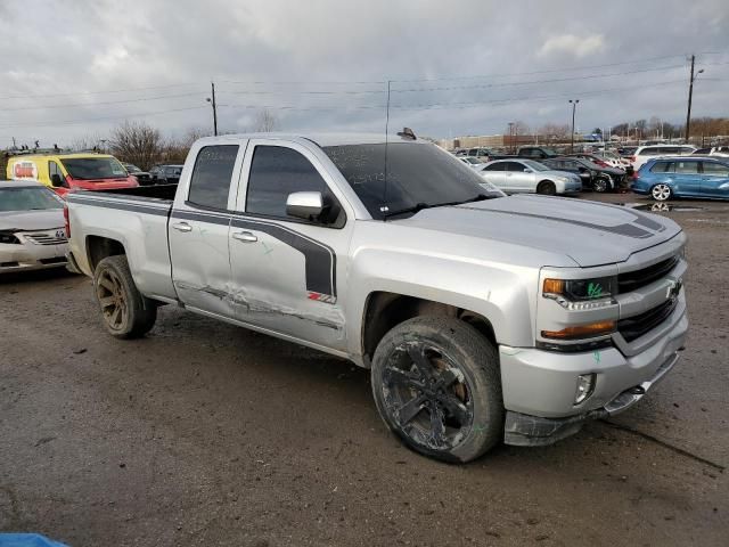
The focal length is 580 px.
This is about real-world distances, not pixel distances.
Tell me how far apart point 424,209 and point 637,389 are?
65.4 inches

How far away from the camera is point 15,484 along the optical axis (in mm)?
3273

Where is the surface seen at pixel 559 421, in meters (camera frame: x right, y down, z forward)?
(0.99, 0.75, 2.94)

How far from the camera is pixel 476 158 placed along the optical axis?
33625 millimetres

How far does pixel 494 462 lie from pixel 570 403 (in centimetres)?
78

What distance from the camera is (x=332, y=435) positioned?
3.77 meters

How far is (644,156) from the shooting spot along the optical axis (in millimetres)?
29078

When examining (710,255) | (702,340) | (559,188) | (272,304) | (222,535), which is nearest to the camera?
(222,535)

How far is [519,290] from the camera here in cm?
284

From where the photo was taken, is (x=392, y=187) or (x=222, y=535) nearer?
(x=222, y=535)

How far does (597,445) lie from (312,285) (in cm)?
204

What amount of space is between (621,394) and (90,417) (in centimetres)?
348

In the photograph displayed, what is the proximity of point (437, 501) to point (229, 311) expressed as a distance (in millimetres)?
2219

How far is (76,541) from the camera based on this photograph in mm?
2789

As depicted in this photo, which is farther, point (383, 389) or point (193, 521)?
point (383, 389)

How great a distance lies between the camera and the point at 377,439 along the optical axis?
3.72 metres

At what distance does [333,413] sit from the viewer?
4098mm

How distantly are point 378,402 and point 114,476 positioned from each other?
5.20 ft

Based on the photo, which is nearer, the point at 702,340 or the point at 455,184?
the point at 455,184

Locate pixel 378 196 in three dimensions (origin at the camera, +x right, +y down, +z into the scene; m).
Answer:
(0.09, -0.50, 3.81)

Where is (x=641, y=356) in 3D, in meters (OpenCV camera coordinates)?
(1.46, 0.44, 3.06)

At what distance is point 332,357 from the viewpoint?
522cm

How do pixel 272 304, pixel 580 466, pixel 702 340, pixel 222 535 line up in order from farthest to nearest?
1. pixel 702 340
2. pixel 272 304
3. pixel 580 466
4. pixel 222 535
